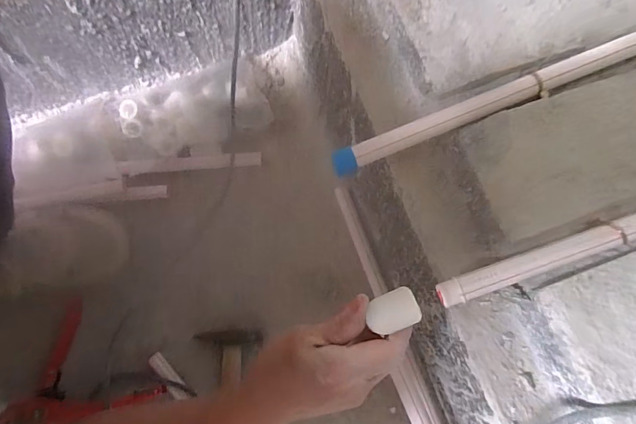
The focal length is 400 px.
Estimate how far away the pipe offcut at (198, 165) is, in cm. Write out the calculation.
Edges: (116, 169), (261, 158)
Real size ≈ 22.4 cm
Apparent size = √((261 − 116)² + (169 − 158)²) = 145 px
Depth = focal length × real size / apparent size = 400 × 22.4 / 145 = 61.8 cm
